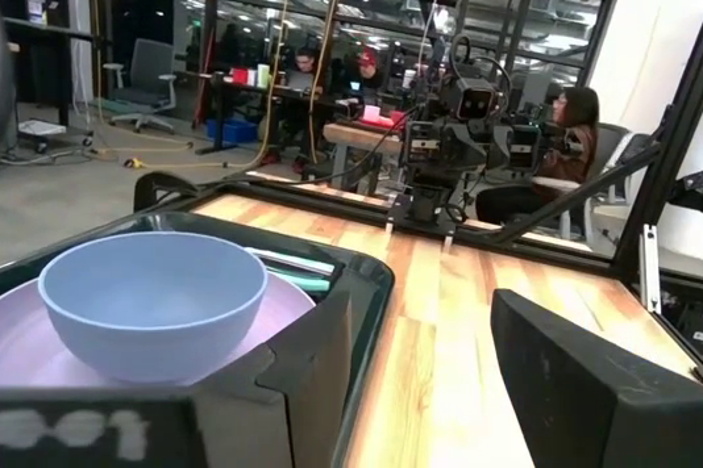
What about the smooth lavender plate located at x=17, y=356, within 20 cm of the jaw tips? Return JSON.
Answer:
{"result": false}
